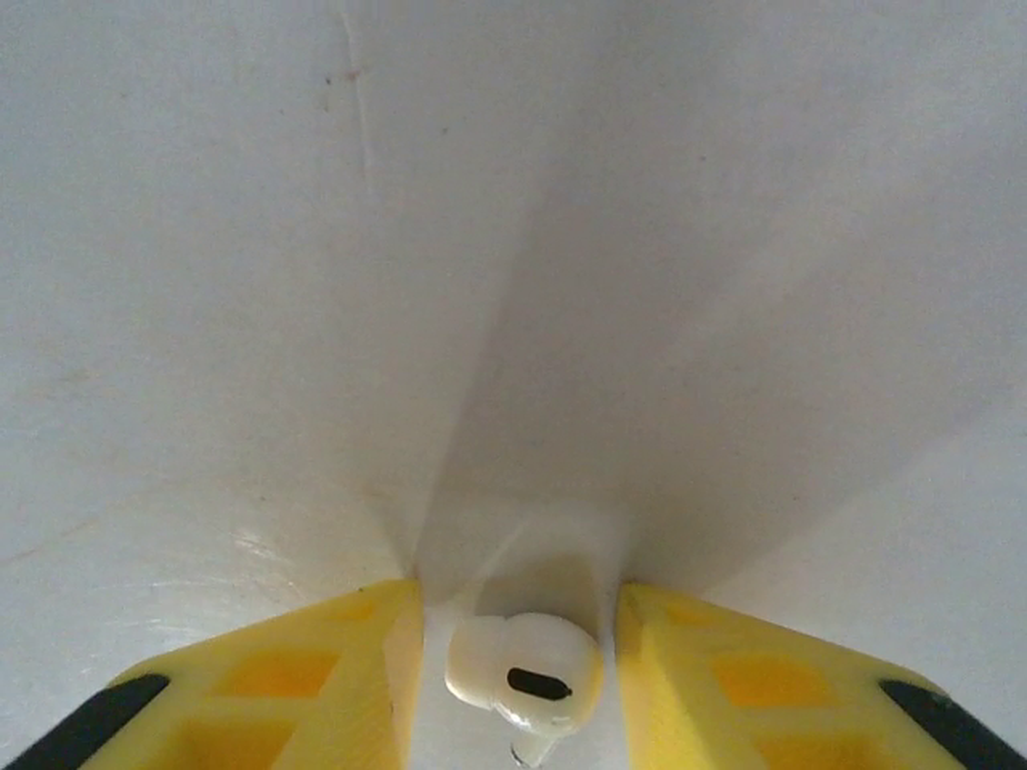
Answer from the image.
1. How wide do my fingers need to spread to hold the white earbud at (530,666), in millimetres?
20
